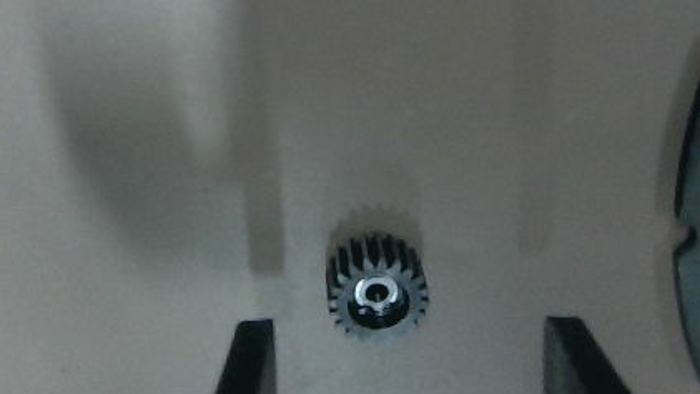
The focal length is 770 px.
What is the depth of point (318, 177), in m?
0.163
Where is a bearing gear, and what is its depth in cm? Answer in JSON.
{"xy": [374, 280], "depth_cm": 16.3}
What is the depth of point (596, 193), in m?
0.169
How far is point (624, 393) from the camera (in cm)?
12.4
